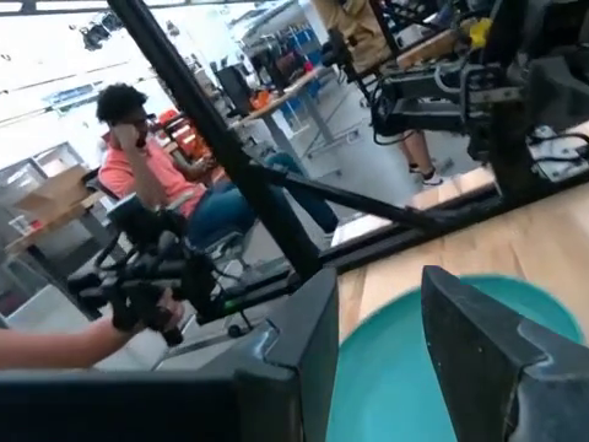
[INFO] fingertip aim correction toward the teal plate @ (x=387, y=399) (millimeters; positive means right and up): (+34, -250)
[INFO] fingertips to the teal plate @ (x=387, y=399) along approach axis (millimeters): 210
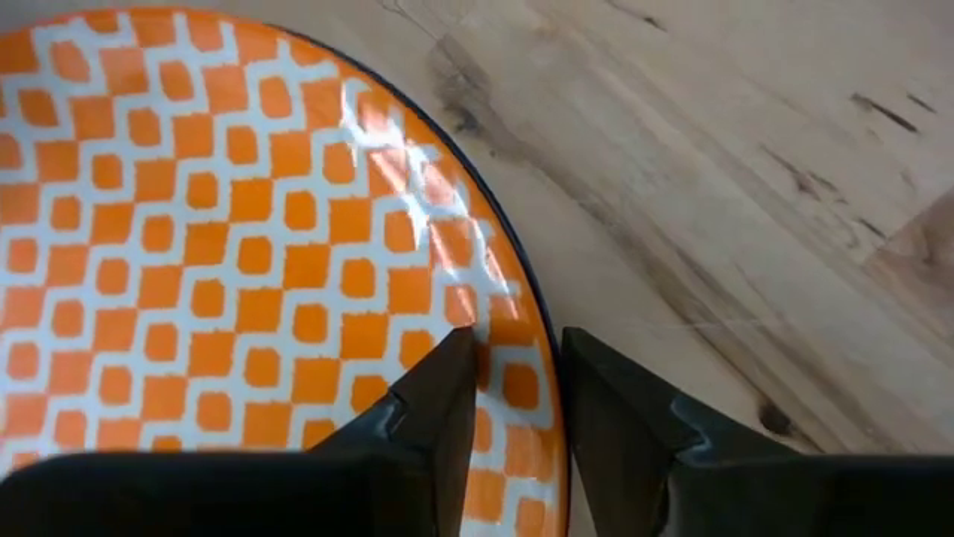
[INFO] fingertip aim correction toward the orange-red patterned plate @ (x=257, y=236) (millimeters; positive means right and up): (-66, +20)
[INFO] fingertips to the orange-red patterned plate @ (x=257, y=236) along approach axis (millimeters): 20
